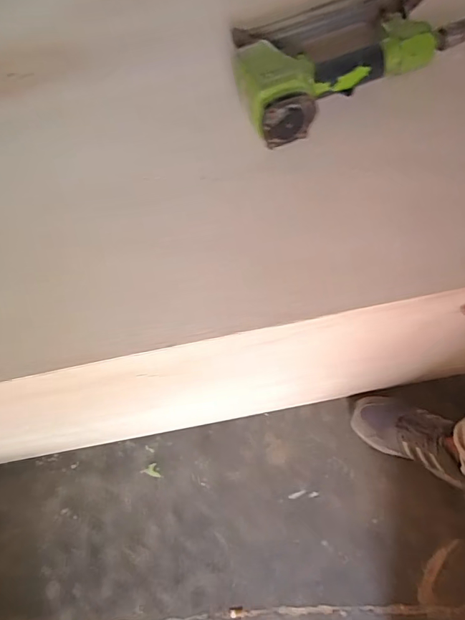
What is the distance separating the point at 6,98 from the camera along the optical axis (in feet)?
1.658

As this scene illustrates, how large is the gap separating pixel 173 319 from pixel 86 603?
2.404ft

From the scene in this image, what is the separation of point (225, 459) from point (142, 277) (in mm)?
604

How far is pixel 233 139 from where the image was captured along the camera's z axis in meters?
0.448

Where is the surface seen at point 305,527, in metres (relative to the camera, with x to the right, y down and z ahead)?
(0.146, 0.438, 0.826)

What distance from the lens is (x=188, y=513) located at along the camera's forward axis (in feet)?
2.797

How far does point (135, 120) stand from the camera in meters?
0.477

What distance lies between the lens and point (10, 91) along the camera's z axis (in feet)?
1.667

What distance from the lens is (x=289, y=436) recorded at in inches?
35.41

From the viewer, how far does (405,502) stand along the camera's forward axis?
830 mm

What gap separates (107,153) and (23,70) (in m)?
0.187

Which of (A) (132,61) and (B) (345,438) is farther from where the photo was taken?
(B) (345,438)

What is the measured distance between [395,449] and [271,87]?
729 mm

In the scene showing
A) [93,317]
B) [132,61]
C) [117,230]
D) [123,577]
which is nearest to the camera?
[93,317]

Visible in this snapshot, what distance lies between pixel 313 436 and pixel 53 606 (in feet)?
2.041

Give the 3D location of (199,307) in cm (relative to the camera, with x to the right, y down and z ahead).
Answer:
(-3.2, -0.3, 39.0)

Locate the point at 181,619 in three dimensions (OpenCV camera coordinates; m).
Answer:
(-0.099, 0.596, 0.775)

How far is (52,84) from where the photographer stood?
0.511m

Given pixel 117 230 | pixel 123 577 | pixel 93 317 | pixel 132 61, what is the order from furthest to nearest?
1. pixel 123 577
2. pixel 132 61
3. pixel 117 230
4. pixel 93 317

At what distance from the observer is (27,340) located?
0.379 metres

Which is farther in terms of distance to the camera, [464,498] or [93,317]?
[464,498]

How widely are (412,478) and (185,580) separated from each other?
50.1 cm
